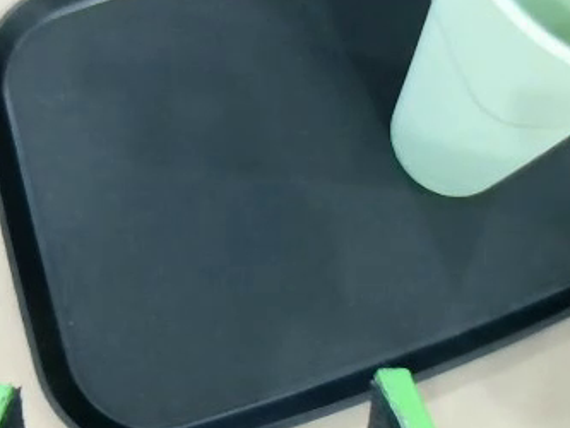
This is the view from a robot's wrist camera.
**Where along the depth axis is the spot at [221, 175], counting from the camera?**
31.0 cm.

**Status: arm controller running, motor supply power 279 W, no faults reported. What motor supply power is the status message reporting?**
The motor supply power is reported as 279 W.

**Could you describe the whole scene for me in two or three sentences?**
A dark tray with rounded corners and a raised rim lies on a pale surface. A light green cup stands on it towards the upper right, and the rest of the tray in view is empty. The tips of the gripper's two fingers show at the bottom edge of the picture.

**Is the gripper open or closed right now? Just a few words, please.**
It is open.

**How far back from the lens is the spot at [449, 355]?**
28.5 cm.

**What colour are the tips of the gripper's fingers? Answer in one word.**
Green

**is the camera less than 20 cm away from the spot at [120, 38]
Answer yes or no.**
No.

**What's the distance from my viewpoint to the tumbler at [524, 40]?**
16.2 cm.

